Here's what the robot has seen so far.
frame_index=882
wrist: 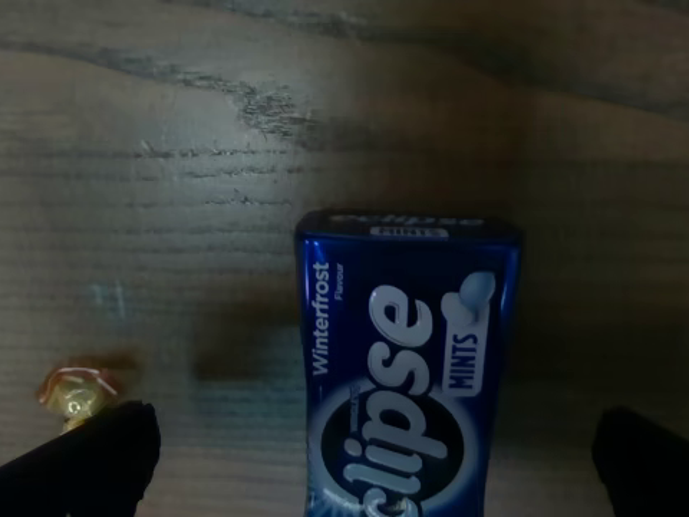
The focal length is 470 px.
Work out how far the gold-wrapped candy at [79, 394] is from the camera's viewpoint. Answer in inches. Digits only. 4.4
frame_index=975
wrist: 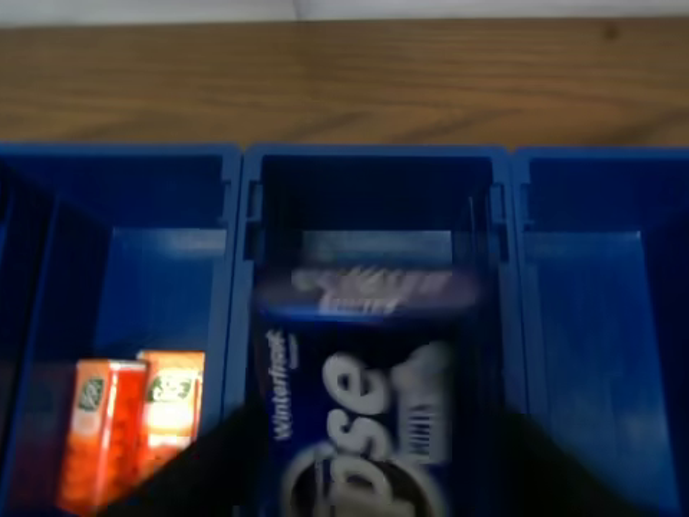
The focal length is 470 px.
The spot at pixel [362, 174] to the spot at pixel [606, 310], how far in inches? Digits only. 5.7
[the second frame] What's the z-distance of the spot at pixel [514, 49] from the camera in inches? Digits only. 11.1
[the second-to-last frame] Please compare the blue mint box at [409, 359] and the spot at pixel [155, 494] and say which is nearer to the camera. blue mint box at [409, 359]
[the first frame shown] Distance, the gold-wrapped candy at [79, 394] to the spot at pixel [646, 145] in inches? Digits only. 5.3
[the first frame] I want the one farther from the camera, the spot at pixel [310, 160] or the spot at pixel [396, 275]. spot at pixel [310, 160]
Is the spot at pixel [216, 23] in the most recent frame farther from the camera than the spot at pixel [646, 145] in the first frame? Yes.
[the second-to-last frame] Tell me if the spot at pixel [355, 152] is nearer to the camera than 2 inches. No.
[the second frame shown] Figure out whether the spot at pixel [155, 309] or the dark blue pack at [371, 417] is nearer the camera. dark blue pack at [371, 417]
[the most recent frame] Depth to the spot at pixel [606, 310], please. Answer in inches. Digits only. 9.0
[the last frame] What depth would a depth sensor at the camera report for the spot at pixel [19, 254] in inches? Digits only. 7.3
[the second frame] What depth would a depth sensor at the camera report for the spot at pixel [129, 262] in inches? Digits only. 9.7
